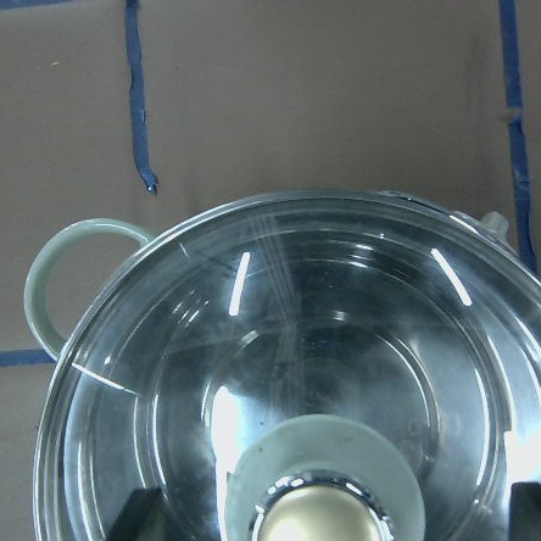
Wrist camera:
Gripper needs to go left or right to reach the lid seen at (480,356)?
right
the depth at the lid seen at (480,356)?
around 11.1 inches
